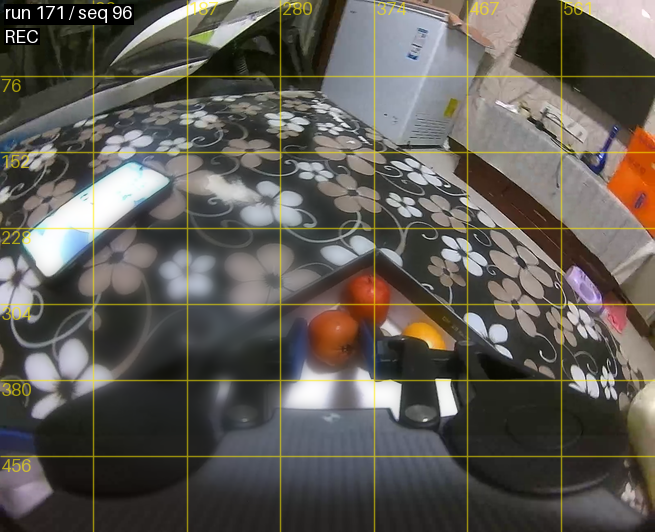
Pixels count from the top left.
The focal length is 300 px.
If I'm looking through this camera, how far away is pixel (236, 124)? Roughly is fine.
388 mm

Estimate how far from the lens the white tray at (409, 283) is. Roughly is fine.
190 mm

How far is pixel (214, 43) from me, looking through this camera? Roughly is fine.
750 mm

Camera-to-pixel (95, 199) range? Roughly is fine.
204 mm

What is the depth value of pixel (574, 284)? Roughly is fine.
1098 mm

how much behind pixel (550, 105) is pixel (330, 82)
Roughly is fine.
548 mm

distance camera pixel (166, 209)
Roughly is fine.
236 mm

